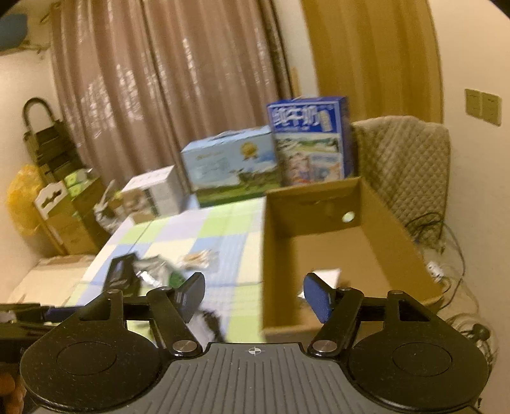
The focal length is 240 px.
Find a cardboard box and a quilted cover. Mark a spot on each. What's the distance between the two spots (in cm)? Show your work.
Cardboard box: at (234, 166), depth: about 68.6 cm
Quilted cover: at (402, 153), depth: about 66.4 cm
Difference in the image plane: about 55.6 cm
Depth difference = 68.6 - 66.4 = 2.2 cm
Total distance = sqrt(difference in the image plane^2 + depth difference^2) = sqrt(55.6^2 + 2.2^2) = 55.6 cm
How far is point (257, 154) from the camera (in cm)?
66.6
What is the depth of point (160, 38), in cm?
112.8
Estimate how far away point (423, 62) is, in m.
0.53
